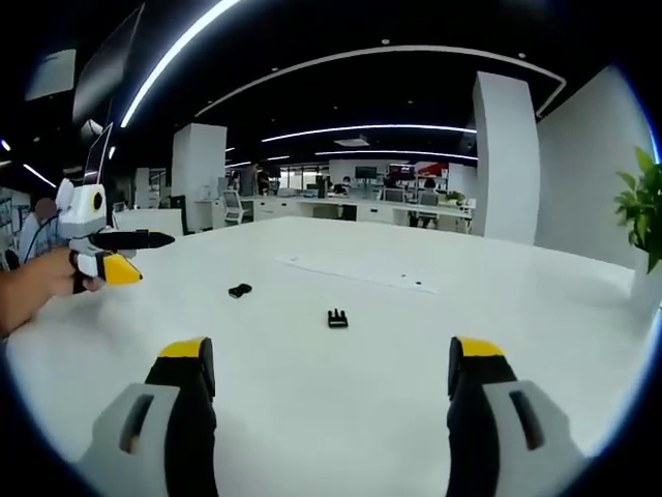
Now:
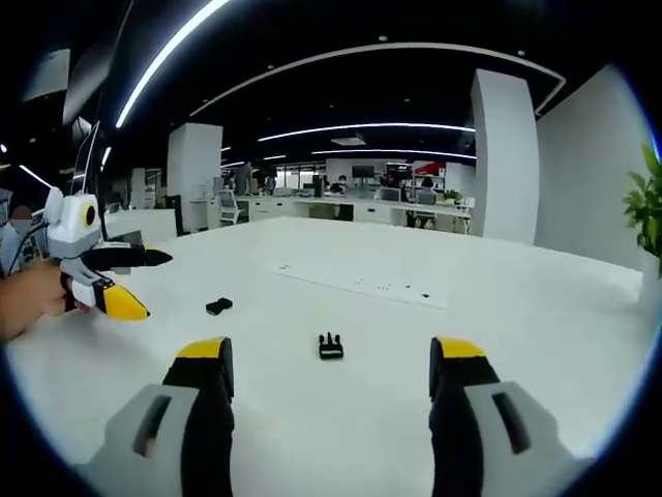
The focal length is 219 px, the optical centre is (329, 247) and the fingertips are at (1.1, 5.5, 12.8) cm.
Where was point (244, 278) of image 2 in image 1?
[256, 268]
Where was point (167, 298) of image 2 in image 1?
[180, 287]
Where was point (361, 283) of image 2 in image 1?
[365, 274]
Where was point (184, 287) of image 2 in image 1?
[197, 277]
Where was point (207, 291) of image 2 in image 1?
[222, 279]
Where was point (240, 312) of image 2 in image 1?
[256, 297]
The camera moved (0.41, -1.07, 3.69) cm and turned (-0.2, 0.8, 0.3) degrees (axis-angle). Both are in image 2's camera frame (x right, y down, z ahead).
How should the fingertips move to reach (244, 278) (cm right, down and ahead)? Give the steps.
Match in image 1: (256, 268)
Lens distortion: too large to triangulate
Depth by eye ≈ 31.4 cm
Right of the camera ≈ -12.9 cm
Down from the camera ≈ 4.6 cm
From the fingertips = (right, down, depth) - fingertips = (-12.9, 4.6, 31.4) - (1.1, 5.5, 12.8) = (-14.0, -0.9, 18.6) cm
Would closing now pinch that exact spot? no
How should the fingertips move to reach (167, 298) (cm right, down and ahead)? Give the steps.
Match in image 1: (180, 287)
Lens distortion: too large to triangulate
Depth by eye ≈ 22.9 cm
Right of the camera ≈ -21.9 cm
Down from the camera ≈ 6.9 cm
From the fingertips = (right, down, depth) - fingertips = (-21.9, 6.9, 22.9) - (1.1, 5.5, 12.8) = (-23.0, 1.4, 10.1) cm
Would closing now pinch that exact spot? no
